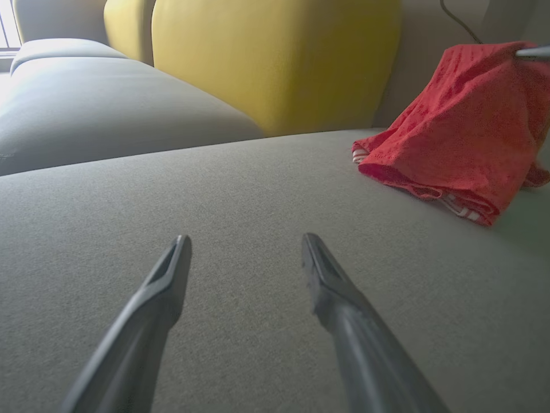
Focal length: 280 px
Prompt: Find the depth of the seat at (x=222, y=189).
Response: I'd estimate 0.281 metres.

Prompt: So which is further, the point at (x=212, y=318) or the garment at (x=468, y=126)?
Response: The garment at (x=468, y=126) is the more distant one.

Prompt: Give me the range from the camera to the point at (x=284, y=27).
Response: 0.595 metres.

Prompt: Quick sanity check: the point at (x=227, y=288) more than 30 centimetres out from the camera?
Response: no

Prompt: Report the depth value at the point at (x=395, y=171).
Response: The point at (x=395, y=171) sits about 0.339 metres away.

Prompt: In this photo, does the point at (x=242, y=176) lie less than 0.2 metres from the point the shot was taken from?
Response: no

